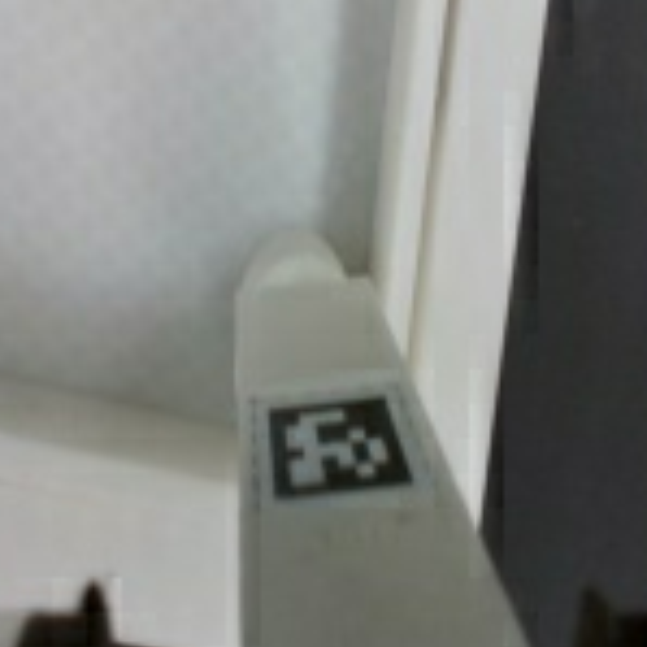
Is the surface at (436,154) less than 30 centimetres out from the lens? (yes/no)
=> Yes
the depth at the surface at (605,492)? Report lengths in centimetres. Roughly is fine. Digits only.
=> 21
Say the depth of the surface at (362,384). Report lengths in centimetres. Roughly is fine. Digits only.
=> 13
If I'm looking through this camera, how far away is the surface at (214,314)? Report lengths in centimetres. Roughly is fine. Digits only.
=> 19
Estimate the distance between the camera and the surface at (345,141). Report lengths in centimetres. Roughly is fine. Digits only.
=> 19
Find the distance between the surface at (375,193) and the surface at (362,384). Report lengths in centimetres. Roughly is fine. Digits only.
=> 7
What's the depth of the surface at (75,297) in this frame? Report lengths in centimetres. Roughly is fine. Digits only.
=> 18
